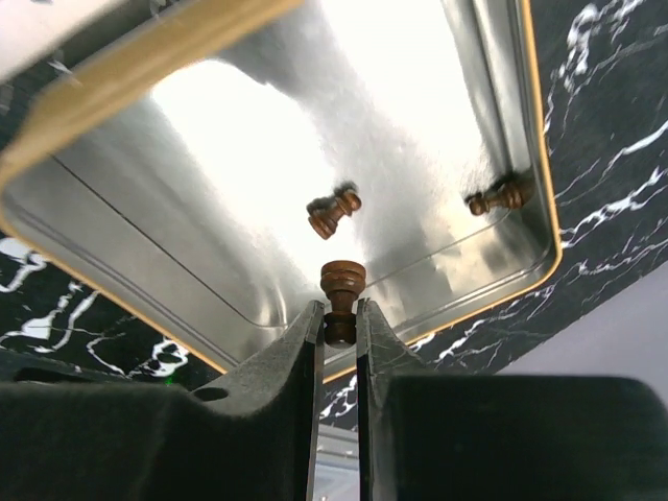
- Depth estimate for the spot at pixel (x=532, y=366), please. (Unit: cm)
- It's about 41.8 centimetres away.
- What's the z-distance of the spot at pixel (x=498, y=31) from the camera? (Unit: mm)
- I'd say 193 millimetres.
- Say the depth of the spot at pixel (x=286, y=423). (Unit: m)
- Approximately 0.071 metres.
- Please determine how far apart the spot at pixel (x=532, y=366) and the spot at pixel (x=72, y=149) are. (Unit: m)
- Best guess: 0.403 metres.
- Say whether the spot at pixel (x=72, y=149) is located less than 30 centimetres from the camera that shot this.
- yep
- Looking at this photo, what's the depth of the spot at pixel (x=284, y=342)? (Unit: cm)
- Estimated at 10.5 centimetres.
